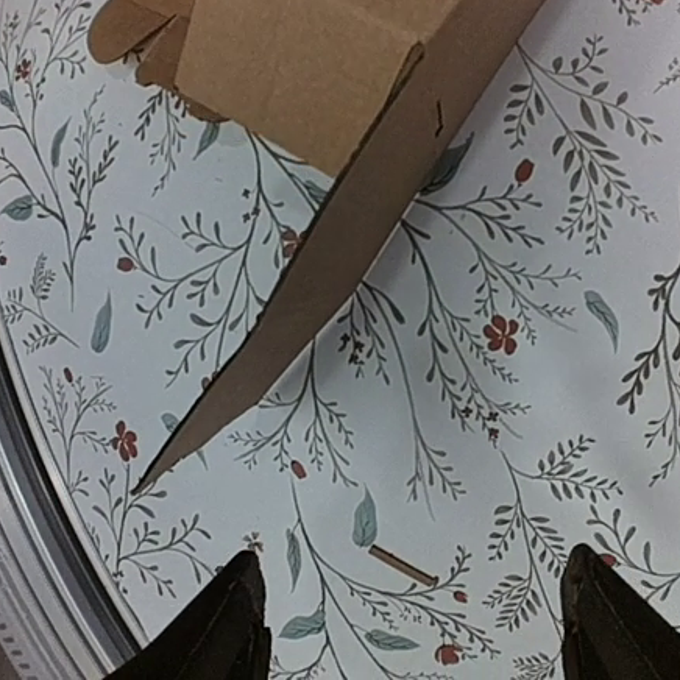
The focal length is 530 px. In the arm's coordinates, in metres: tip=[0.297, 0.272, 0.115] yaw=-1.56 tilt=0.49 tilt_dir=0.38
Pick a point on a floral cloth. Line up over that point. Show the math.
Floral cloth: pixel (619, 340)
Spot straight below the gripper: (464, 445)
Gap right in the image ≈ 0.059 m
Gap up in the image ≈ 0.039 m
Image right, in the arm's axes = (cos(yaw), sin(yaw)) = (cos(-1.56), sin(-1.56)) = (0.011, -1.000)
Image up, in the arm's axes = (-sin(yaw), cos(yaw)) = (1.000, 0.011)
Move = gap right × image right + gap up × image up = 0.059 × (0.011, -1.000) + 0.039 × (1.000, 0.011) = (0.040, -0.059) m
New position = tip + move = (0.297, 0.272) + (0.040, -0.059) = (0.337, 0.213) m
Length of the move = √(0.040² + (-0.059)²) = 0.071 m
Lined up to begin with (within 0.02 m)? 0.071 ≥ 0.02, so no
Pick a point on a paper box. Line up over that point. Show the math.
Paper box: pixel (350, 47)
Spot straight below the gripper: (464, 445)
Gap right in the image ≈ -0.012 m
Gap up in the image ≈ 0.108 m
Image right, in the arm's axes = (cos(yaw), sin(yaw)) = (cos(-1.56), sin(-1.56)) = (0.011, -1.000)
Image up, in the arm's axes = (-sin(yaw), cos(yaw)) = (1.000, 0.011)
Move = gap right × image right + gap up × image up = -0.012 × (0.011, -1.000) + 0.108 × (1.000, 0.011) = (0.108, 0.013) m
New position = tip + move = (0.297, 0.272) + (0.108, 0.013) = (0.405, 0.285) m
Length of the move = √(0.108² + 0.013²) = 0.109 m
Lined up to begin with (within 0.02 m)? 0.109 ≥ 0.02, so no
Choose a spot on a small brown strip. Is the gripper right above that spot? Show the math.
Small brown strip: pixel (401, 566)
Spot straight below the gripper: (464, 445)
Gap right in the image ≈ -0.027 m
Gap up in the image ≈ -0.054 m
Image right, in the arm's axes = (cos(yaw), sin(yaw)) = (cos(-1.56), sin(-1.56)) = (0.011, -1.000)
Image up, in the arm's axes = (-sin(yaw), cos(yaw)) = (1.000, 0.011)
Move = gap right × image right + gap up × image up = -0.027 × (0.011, -1.000) + (-0.054) × (1.000, 0.011) = (-0.054, 0.026) m
New position = tip + move = (0.297, 0.272) + (-0.054, 0.026) = (0.243, 0.298) m
Length of the move = √((-0.054)² + 0.026²) = 0.060 m
Lined up (within 0.02 m)? 0.060 ≥ 0.02, so no
